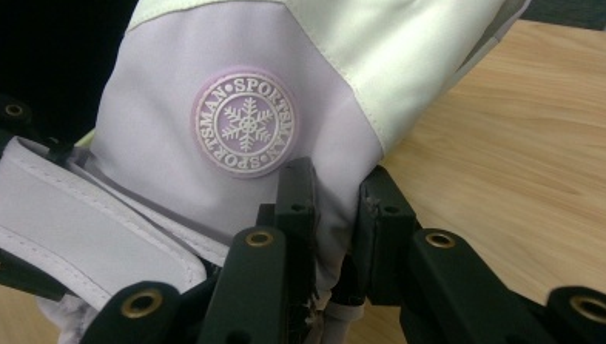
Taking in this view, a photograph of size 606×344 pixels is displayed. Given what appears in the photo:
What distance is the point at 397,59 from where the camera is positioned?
0.087 metres

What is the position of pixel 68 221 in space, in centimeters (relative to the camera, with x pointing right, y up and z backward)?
(-5.9, -1.2, -8.3)

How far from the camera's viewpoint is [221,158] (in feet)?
0.300

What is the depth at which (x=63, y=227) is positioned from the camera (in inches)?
3.25

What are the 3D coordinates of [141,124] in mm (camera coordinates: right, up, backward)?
(-45, 13, -91)

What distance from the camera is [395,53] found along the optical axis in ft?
0.285

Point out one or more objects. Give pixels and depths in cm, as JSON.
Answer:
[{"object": "snowflake badge", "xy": [244, 127], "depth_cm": 9.1}]

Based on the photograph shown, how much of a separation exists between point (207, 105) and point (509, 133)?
28.4cm

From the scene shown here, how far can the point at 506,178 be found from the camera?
0.874ft

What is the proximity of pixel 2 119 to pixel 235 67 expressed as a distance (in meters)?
0.101

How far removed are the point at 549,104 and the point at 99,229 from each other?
34.9cm

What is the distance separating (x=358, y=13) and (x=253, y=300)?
7.4 centimetres

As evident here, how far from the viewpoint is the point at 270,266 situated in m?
0.061

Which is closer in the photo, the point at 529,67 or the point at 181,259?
the point at 181,259

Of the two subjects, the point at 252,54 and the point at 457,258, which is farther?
the point at 252,54

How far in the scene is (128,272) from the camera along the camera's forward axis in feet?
0.271

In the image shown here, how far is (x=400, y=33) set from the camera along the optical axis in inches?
3.41

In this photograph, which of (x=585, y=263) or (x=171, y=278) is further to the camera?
(x=585, y=263)
